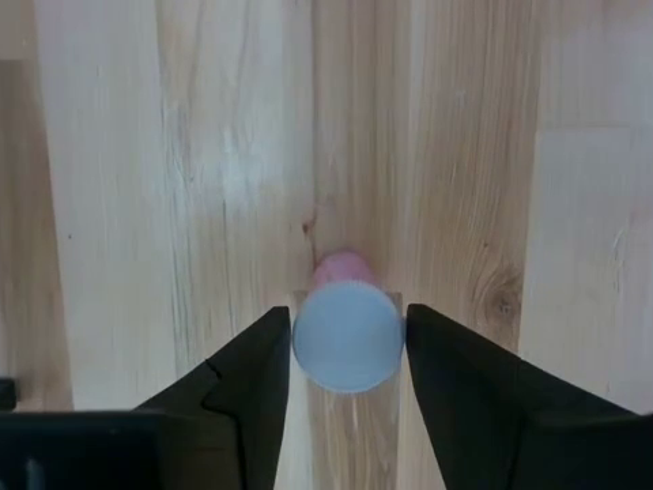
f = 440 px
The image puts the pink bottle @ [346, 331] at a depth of 103 mm.
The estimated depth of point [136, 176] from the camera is 159 mm.
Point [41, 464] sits 36 mm from the camera.
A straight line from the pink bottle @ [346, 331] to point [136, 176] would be 103 mm long.
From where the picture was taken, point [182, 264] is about 163 mm away.
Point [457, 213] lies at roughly 159 mm from the camera.
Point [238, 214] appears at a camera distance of 160 mm.
